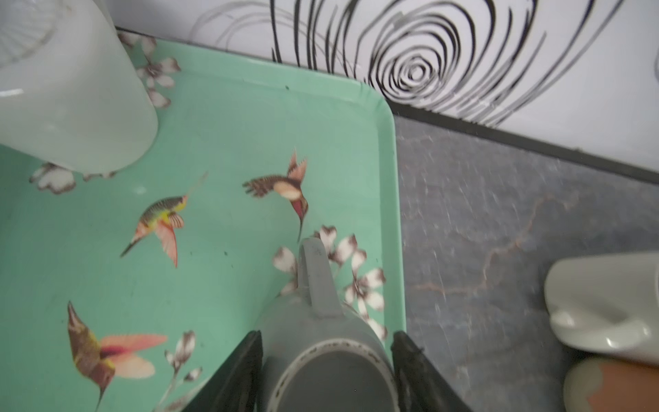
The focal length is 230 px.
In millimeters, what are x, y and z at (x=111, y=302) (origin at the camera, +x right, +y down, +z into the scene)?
(-154, 61, 164)

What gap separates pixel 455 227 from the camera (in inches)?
9.50

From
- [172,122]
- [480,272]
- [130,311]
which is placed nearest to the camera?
[130,311]

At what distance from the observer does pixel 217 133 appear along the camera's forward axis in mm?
212

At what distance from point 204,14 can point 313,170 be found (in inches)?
7.25

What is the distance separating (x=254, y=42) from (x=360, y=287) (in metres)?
0.26

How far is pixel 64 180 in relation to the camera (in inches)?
7.00

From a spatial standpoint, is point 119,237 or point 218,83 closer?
point 119,237

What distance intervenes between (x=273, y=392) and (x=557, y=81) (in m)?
0.38

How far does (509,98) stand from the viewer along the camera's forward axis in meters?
0.28

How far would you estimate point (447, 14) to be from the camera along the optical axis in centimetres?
21.3

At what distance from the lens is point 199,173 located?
0.654 feet

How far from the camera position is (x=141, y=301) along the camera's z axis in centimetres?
16.7

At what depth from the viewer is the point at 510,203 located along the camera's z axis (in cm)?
26.4

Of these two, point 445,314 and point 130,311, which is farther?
point 445,314

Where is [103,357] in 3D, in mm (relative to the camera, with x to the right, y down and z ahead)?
(-151, 93, 155)

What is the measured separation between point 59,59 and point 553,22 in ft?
1.20
